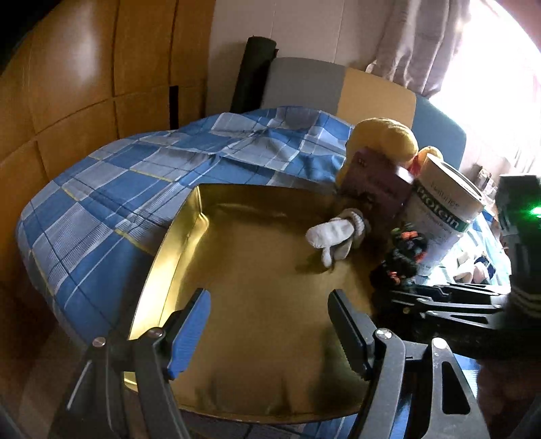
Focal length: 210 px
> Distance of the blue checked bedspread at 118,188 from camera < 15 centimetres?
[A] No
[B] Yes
A
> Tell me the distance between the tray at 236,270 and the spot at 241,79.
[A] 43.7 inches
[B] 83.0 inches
A
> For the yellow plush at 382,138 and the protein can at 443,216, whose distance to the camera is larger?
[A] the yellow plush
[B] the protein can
A
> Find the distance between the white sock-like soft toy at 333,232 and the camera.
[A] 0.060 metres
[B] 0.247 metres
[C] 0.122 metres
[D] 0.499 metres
B
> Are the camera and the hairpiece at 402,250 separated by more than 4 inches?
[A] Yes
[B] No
A
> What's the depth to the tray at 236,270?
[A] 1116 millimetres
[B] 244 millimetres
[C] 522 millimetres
B
